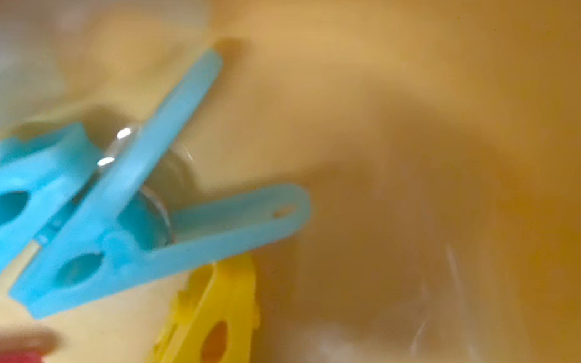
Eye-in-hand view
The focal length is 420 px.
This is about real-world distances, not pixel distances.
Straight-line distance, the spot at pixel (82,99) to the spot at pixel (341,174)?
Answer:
about 4.9 cm
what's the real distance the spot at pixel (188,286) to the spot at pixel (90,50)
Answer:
about 4.5 cm
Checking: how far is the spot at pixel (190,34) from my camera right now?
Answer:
about 6.9 cm
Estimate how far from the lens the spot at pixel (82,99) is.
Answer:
about 7.1 cm
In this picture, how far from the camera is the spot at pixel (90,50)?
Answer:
about 6.9 cm
